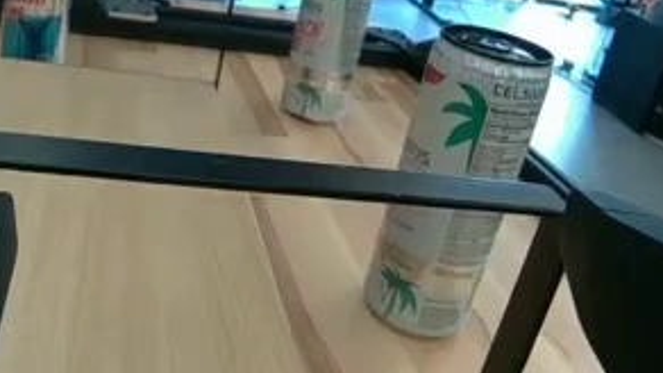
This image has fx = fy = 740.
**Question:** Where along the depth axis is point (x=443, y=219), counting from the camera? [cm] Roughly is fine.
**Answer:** 38

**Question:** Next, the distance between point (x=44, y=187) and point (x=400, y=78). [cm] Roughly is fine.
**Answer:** 45

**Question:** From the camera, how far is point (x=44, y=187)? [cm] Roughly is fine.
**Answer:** 43

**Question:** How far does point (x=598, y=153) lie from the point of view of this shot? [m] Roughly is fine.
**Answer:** 3.02

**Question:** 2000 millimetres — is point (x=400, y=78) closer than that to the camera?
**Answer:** Yes.

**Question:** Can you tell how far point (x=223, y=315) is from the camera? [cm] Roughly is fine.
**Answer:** 37

